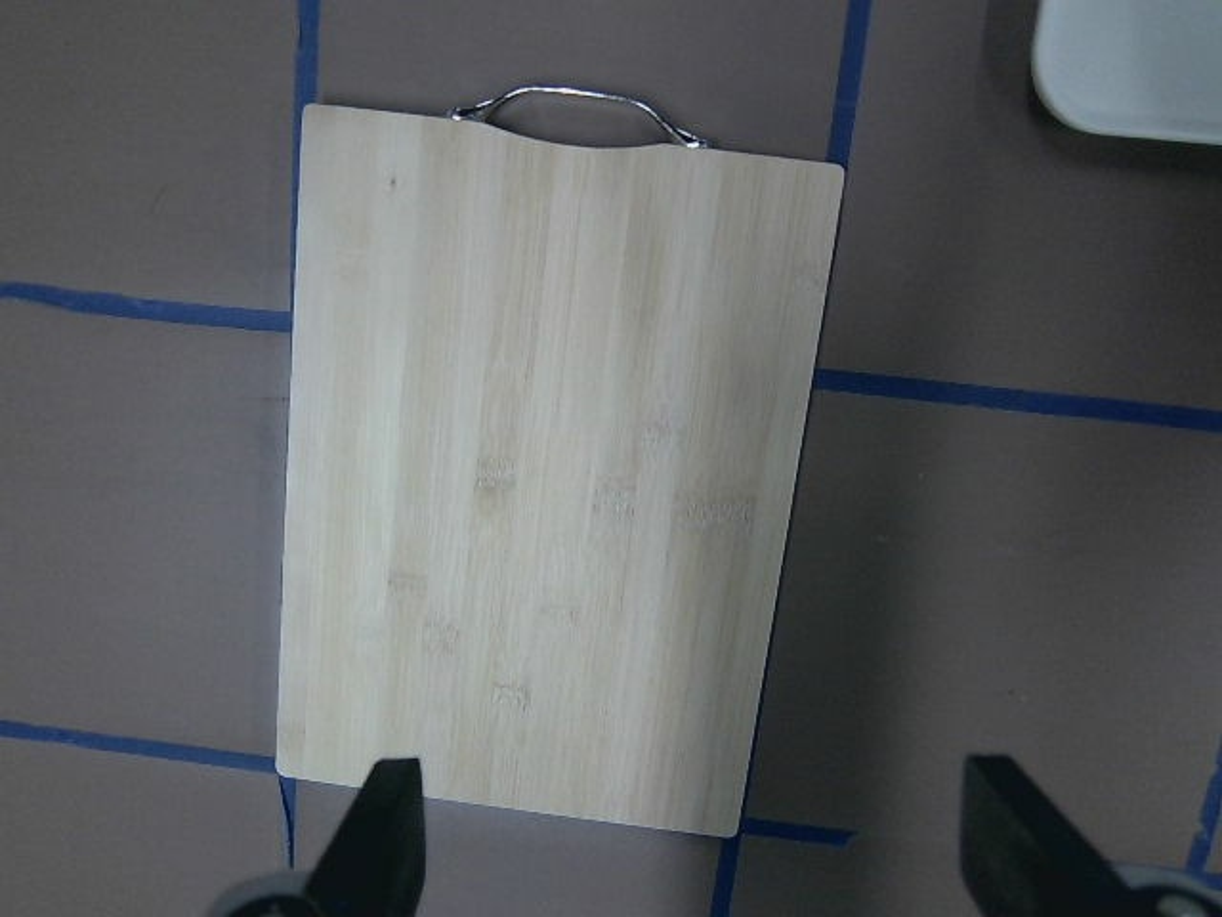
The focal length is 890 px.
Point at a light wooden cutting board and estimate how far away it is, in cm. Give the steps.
Location: (554, 342)
Opposite edges: (492, 802), (573, 148)
Span in the image = √((573 − 492)² + (802 − 148)²) = 659 px
Physical span ≈ 32.5 cm
Depth = focal length × physical span / span in the image = 890 × 32.5 / 659 = 43.9 cm
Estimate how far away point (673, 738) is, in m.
0.45
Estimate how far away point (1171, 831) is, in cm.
45.1
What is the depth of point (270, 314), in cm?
42.2
